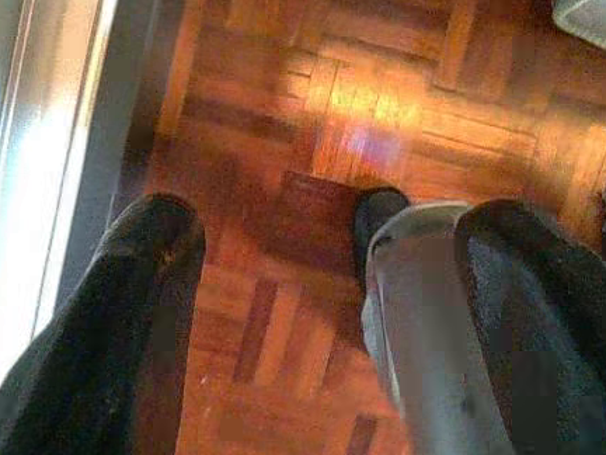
Query: closest to cam between the surface at x=10, y=97 and the surface at x=208, y=47?
Result: surface at x=10, y=97
Query: whether the surface at x=386, y=160 is farther from the viewer than the surface at x=0, y=180
Answer yes or no.
Result: yes
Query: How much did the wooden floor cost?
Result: The photo can't tell me that.
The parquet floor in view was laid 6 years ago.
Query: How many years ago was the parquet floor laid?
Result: The parquet floor was laid 6 years ago.
Query: At what distance from the camera does the reddish-brown parquet floor seen at x=400, y=110 appear in cm? Leave out the unit.
Result: 60.3
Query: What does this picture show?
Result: It shows a view looking down at a shiny reddish-brown parquet floor, with dark gripper fingers and a grey object in front of it.
Query: Compare the depth of the surface at x=411, y=62 and the surface at x=30, y=87; which is closer to the camera?
Result: surface at x=30, y=87
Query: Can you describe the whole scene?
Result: The camera looks down at a glossy wooden floor laid in a parquet pattern, with a bright patch of reflected light near the top. Dark gripper parts reach in from the lower left and the right, with a long grey object beside the right one. A bright, pale strip with a dark edge runs along the left side.
